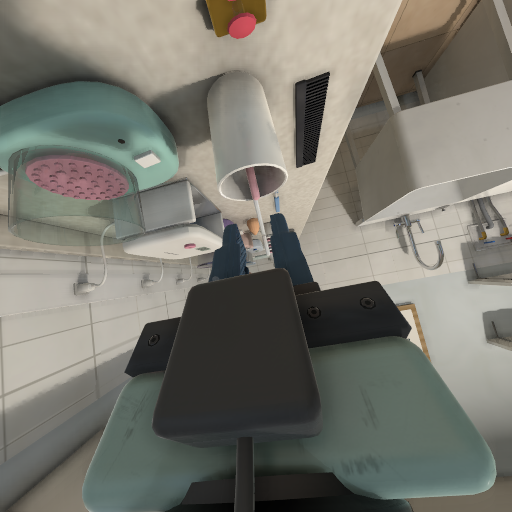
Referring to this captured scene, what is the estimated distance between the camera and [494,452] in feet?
3.654

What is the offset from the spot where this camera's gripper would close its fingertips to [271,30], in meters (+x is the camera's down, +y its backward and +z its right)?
(-0.167, -0.001, 0.012)

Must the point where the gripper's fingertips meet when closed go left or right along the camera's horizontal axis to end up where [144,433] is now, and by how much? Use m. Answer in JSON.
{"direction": "left", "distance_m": 0.031}

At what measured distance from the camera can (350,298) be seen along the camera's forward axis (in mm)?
67

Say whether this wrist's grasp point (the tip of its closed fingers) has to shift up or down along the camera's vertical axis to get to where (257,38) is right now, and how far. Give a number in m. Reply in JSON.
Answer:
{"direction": "up", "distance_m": 0.164}

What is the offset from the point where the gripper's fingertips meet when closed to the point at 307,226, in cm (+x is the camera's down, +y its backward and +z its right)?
(-19.3, -122.3, 36.7)

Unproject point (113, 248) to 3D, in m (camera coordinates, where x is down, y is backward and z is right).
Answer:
(-0.021, -0.549, -0.405)

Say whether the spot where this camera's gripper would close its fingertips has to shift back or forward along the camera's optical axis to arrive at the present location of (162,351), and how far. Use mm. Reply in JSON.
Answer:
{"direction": "back", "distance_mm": 88}

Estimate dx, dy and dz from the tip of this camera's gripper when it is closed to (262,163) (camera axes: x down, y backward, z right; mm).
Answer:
(-62, -9, 5)

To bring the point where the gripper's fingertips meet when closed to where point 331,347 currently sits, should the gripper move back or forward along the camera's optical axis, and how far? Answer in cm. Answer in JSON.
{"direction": "back", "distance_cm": 9.9}

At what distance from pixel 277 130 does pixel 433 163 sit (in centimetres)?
81.4

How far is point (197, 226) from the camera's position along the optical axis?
34.0 cm

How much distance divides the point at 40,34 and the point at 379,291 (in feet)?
0.871

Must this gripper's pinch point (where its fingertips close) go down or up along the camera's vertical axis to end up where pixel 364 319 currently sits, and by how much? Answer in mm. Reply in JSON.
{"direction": "down", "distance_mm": 38}

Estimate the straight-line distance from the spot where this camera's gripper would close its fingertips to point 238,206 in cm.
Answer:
37.5

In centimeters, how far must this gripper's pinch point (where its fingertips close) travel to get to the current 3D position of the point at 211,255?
44.2

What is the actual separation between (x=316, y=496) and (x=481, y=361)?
1851 millimetres

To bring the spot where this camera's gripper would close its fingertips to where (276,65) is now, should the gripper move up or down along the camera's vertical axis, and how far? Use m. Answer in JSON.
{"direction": "up", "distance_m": 0.165}

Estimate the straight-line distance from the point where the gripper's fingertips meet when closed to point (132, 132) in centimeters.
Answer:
15.4

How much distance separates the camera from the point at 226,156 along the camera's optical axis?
17.4cm
